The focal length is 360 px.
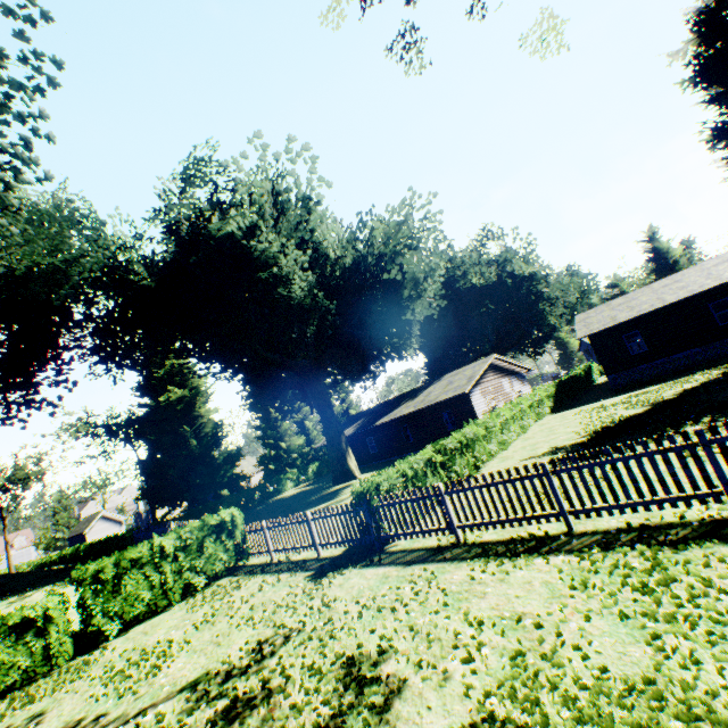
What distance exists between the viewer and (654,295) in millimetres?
27047

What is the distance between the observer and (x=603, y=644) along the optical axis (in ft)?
13.5

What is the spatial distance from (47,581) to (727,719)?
2345 centimetres

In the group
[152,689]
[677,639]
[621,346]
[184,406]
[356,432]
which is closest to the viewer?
[677,639]

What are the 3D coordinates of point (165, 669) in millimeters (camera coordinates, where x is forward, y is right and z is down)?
(7398, -4034, 6208)

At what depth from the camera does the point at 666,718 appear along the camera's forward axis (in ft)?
9.96

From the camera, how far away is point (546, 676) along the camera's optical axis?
153 inches

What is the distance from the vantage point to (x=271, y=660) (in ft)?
20.7

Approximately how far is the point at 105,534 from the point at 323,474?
130 ft

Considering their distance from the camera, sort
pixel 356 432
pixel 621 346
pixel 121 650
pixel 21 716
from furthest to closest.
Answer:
pixel 356 432 → pixel 621 346 → pixel 121 650 → pixel 21 716

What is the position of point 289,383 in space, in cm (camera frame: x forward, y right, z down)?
(3306, -677, 181)

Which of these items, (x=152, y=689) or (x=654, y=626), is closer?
(x=654, y=626)

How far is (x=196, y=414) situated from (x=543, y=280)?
44.0 m

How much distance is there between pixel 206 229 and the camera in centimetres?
2461

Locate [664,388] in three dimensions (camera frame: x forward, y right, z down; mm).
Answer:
(19953, 16493, 1341)

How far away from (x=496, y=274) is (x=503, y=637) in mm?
43011

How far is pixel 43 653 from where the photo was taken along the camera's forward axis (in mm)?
9422

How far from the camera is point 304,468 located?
44656 millimetres

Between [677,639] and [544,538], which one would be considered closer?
[677,639]

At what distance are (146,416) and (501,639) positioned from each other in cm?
4962

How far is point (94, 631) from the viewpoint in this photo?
1035cm

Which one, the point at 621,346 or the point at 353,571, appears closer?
the point at 353,571

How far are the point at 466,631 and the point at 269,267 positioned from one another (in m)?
21.2
